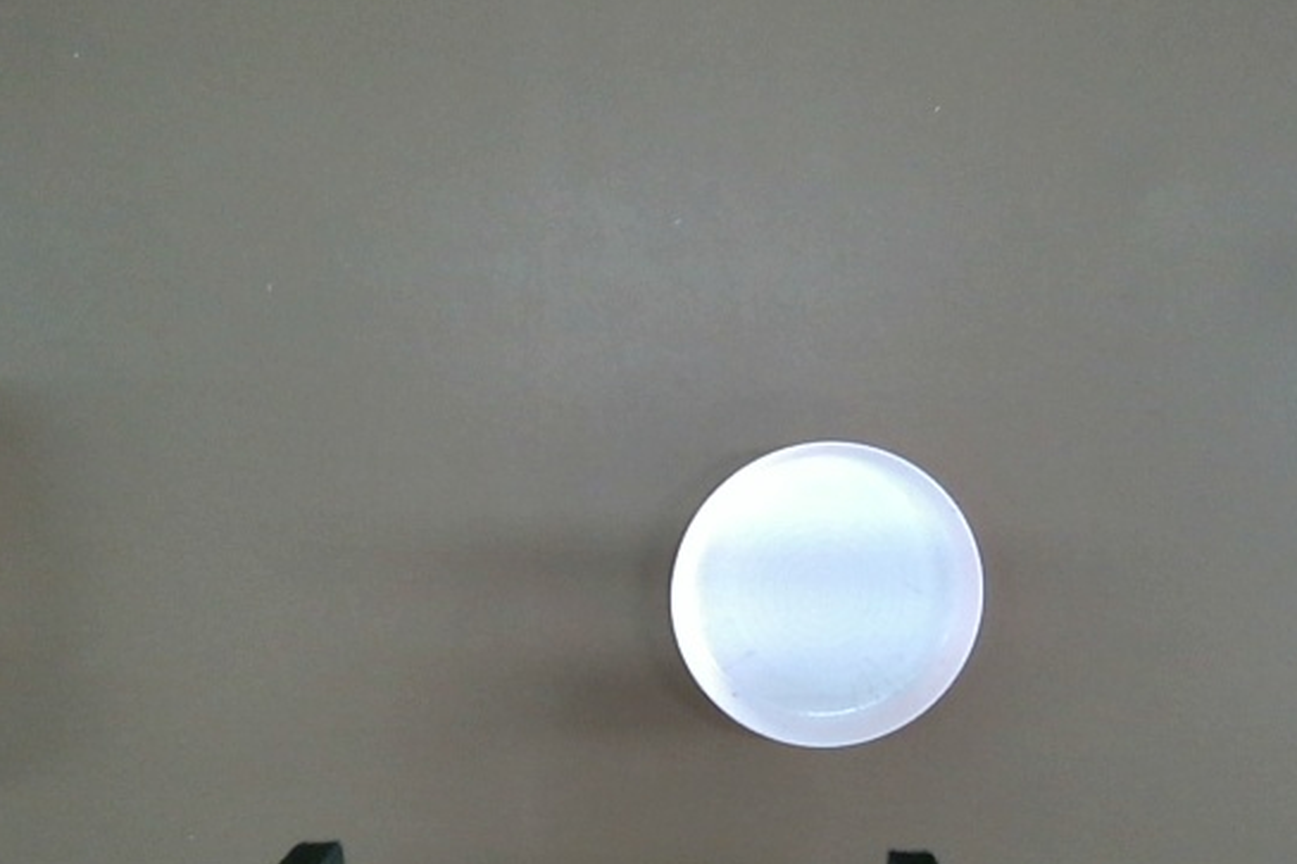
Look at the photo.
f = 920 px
**Question:** For a two-finger grasp, how wide is the white plate at pixel [829, 581], in centimeters?
**Answer:** 18

**Question:** Compute the depth of the white plate at pixel [829, 581] in camera coordinates. Answer in centimeters.
**Answer:** 56

